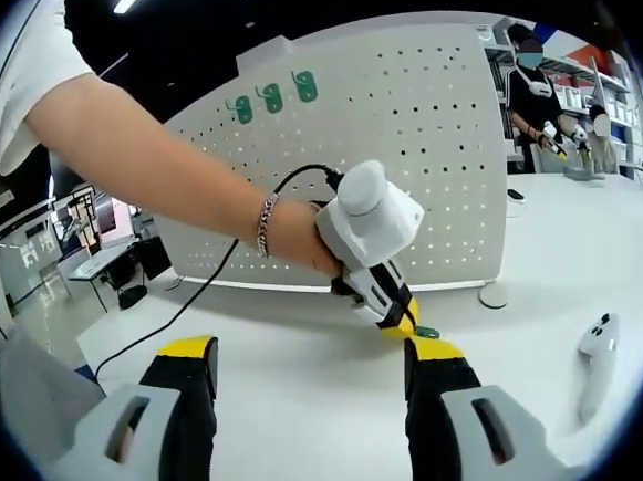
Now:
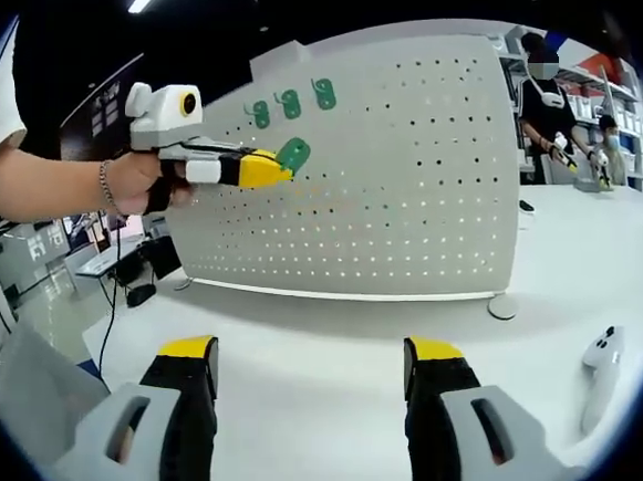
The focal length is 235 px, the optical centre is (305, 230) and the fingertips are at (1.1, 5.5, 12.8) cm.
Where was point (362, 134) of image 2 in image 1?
[344, 125]
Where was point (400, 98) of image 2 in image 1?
[382, 88]
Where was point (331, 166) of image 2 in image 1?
[313, 158]
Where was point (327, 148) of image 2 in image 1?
[309, 141]
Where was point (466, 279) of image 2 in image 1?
[455, 268]
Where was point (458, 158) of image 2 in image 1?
[443, 146]
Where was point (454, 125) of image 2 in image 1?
[438, 113]
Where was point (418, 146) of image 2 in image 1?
[402, 135]
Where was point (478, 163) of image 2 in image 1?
[463, 150]
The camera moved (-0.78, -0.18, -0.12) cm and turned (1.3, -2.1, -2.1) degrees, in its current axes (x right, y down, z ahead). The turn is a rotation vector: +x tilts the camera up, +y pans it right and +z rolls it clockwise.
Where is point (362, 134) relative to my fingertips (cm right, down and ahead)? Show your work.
Match in image 1: (344, 125)
Lens distortion: small
Corrected for the turn = (344, 125) rotated by (-1.3, 2.1, 2.1) degrees = (356, 132)
Shift in x = 356 - 362 = -6 px, too small to triangulate
Depth ~ 27.4 cm
Right of the camera ~ 7.2 cm
Down from the camera ~ -12.3 cm
Offset = (right, down, depth) - fingertips = (7.2, -12.3, 27.4) - (1.1, 5.5, 12.8) = (6.1, -17.8, 14.6) cm
Would the fingertips close on that exact spot? no
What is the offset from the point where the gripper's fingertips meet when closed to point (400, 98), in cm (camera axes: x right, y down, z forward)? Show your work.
Match in image 1: (382, 88)
Lens distortion: too large to triangulate
Depth ~ 23.7 cm
Right of the camera ~ 11.5 cm
Down from the camera ~ -16.1 cm
Offset = (right, down, depth) - fingertips = (11.5, -16.1, 23.7) - (1.1, 5.5, 12.8) = (10.4, -21.6, 10.9) cm
Would the fingertips close on that exact spot? no
